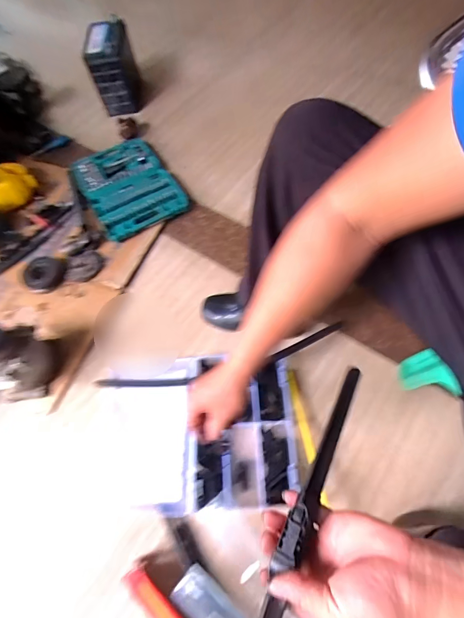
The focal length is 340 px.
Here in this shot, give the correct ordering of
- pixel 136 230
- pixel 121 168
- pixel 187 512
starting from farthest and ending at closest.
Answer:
pixel 121 168
pixel 136 230
pixel 187 512

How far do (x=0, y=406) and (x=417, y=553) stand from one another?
2.835 feet

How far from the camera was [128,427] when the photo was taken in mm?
746

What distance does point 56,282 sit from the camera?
897 mm

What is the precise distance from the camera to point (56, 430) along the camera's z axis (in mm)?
771

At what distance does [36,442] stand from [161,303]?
0.428 metres

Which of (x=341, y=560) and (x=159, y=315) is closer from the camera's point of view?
(x=341, y=560)

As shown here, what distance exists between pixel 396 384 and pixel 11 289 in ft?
3.318

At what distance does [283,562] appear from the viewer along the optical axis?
0.279 meters

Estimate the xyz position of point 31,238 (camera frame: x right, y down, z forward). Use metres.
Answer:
(-0.592, -0.209, 0.991)

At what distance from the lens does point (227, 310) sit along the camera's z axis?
80.2cm

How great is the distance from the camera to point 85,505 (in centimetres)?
71.4

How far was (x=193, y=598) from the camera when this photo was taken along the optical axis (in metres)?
0.550

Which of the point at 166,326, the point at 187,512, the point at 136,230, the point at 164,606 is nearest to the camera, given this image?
the point at 164,606

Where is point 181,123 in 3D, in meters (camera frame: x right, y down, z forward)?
(-0.181, -0.659, 1.196)

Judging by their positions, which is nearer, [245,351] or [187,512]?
[245,351]

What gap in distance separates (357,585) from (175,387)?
0.537 m

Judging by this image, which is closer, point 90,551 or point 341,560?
point 341,560

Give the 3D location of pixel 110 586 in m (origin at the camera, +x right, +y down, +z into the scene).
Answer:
(-0.234, 0.534, 0.647)

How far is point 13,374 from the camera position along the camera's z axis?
27.25 inches

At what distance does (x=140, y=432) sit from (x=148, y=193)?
68.2 centimetres

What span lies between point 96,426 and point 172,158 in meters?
0.859

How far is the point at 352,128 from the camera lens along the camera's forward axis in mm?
377
